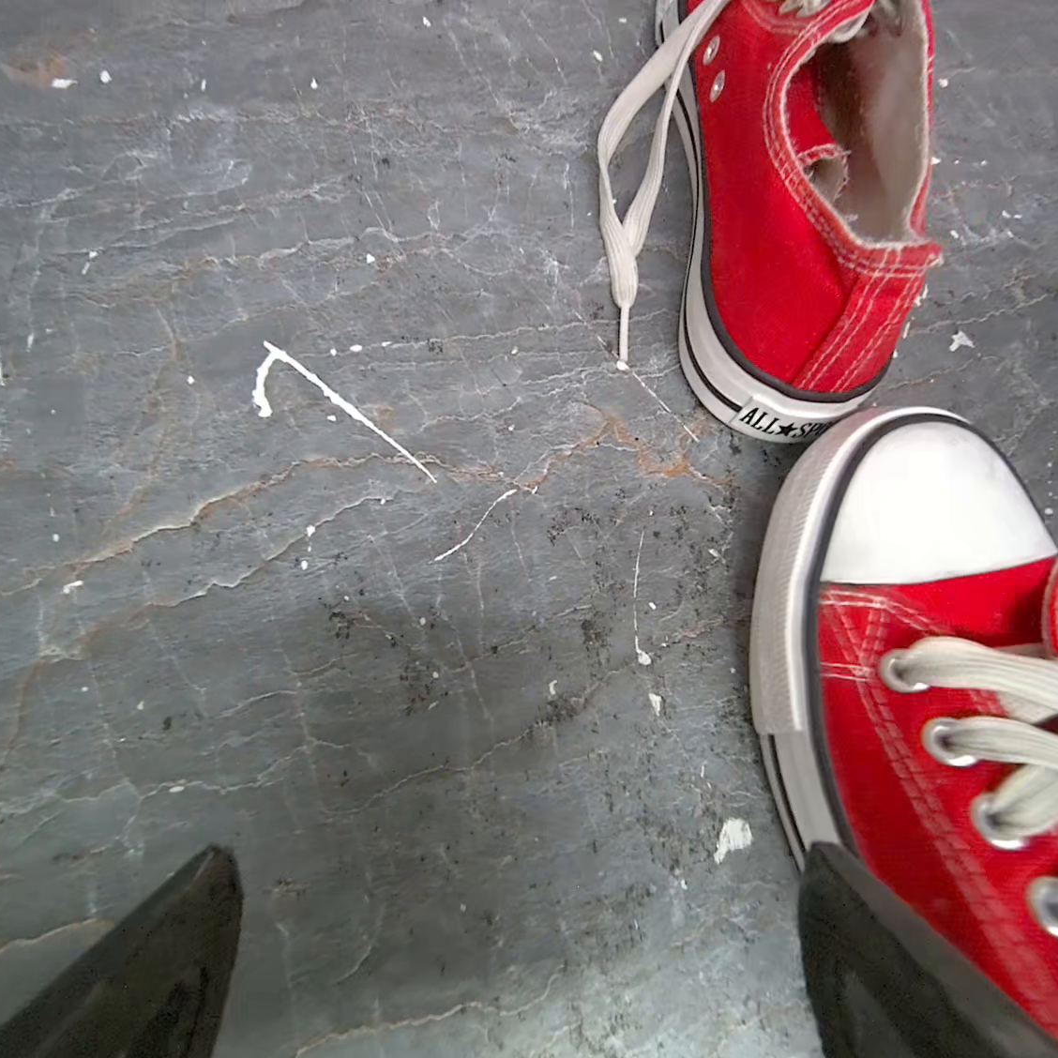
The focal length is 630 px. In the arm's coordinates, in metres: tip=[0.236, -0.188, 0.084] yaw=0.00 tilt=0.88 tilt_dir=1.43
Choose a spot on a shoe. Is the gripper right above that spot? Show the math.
Shoe: at (804, 248)
Going straight down, the gripper lands at: (475, 864)
Gap right in the picture: about 0.079 m
Gap up in the picture: about 0.140 m
Picture right, in the arm's axes = (cos(yaw), sin(yaw)) = (cos(0.00), sin(0.00)) = (1.000, 0.000)
Picture up, in the arm's axes = (-sin(yaw), cos(yaw)) = (0.000, 1.000)
Move = gap right * picture right + gap up * picture up = 0.079 * (1.000, 0.000) + 0.140 * (0.000, 1.000) = (0.079, 0.140) m
New position = tip + move = (0.236, -0.188) + (0.079, 0.140) = (0.315, -0.048) m
Distance to move = sqrt(0.079^2 + 0.140^2) = 0.161 m
Lined up (within 0.02 m)? 0.161 >= 0.02, so no
